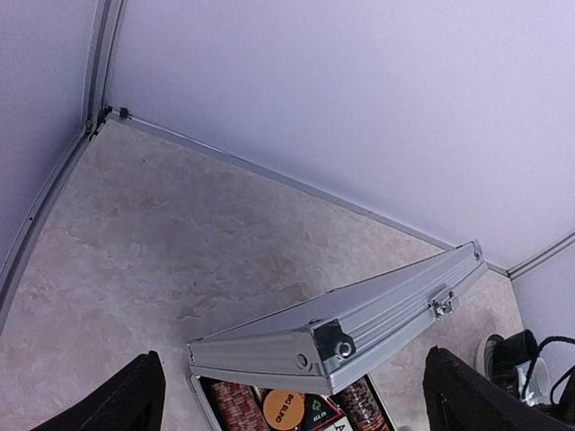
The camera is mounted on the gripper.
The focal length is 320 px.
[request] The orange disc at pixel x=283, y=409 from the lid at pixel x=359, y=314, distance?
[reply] About 0.221 m.
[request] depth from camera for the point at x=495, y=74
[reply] About 0.378 m.
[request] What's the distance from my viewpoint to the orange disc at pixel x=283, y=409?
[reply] About 0.291 m.
